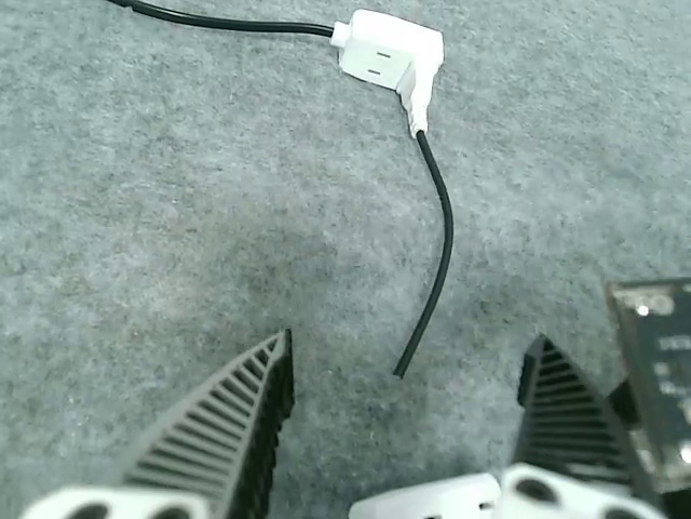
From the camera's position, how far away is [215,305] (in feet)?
0.570

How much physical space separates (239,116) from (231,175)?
3.5 cm

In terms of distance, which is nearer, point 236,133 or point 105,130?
point 105,130

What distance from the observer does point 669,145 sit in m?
0.347

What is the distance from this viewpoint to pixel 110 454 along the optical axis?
14.2 cm

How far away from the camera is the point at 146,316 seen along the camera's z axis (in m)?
0.164

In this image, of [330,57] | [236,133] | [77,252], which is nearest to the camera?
[77,252]

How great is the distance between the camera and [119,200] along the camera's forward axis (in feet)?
0.589

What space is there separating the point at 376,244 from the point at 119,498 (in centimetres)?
15.6

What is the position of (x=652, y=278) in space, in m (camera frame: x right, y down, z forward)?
(0.169, 0.010, 0.268)

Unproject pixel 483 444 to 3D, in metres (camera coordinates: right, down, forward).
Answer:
(0.053, 0.070, 0.185)

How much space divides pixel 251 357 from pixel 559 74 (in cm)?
32.7

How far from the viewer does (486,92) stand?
29.7 cm

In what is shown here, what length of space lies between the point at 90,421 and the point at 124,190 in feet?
0.272

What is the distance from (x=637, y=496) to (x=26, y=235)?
0.595 feet

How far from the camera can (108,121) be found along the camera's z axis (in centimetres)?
19.5

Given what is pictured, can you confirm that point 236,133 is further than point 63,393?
Yes

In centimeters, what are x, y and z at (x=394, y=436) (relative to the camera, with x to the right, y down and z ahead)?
(1.8, 6.3, 17.5)

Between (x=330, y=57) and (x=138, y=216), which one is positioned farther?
(x=330, y=57)

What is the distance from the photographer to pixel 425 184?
24.0cm

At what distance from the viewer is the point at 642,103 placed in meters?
0.364

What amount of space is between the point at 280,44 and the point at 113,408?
192 millimetres

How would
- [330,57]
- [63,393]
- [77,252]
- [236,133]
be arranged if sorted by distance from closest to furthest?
[63,393], [77,252], [236,133], [330,57]
